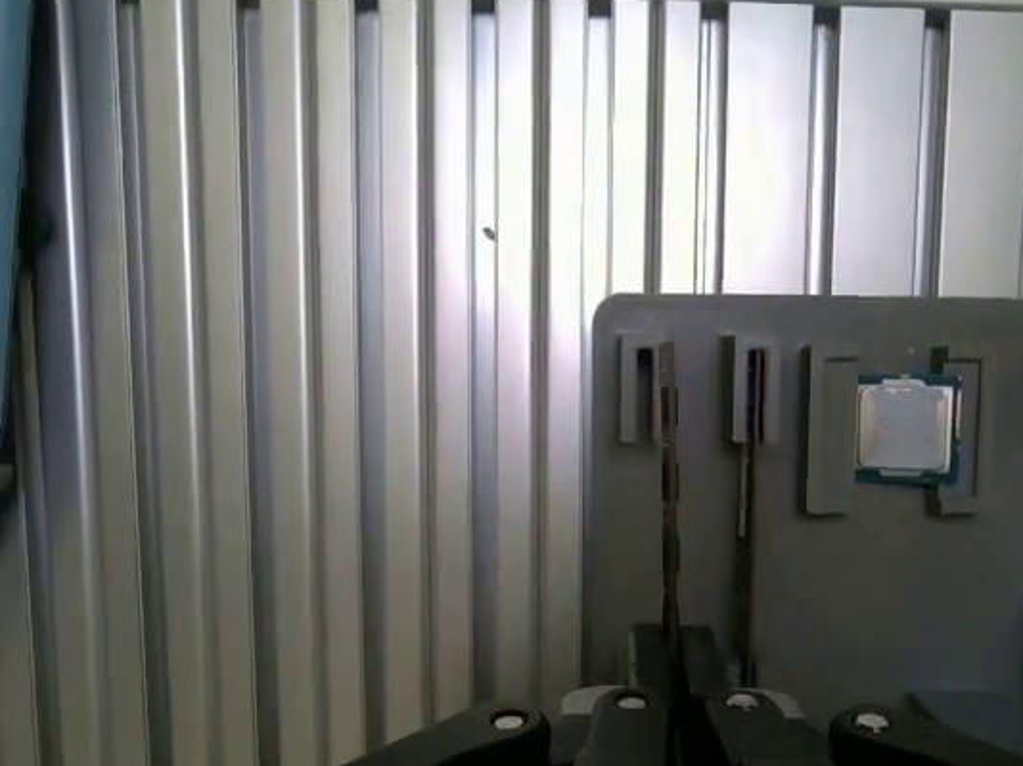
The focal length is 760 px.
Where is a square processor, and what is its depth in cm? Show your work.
Location: (905, 412)
Endpoints: (908, 376), (908, 483)
Size in pixels = 483 − 376 = 107 px
True size ≈ 3.7 cm
Depth = focal length × true size / size in pixels = 760 × 3.7 / 107 = 26.3 cm
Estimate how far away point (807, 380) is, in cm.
25.6
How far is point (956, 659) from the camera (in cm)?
27.4
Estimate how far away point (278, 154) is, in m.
0.258
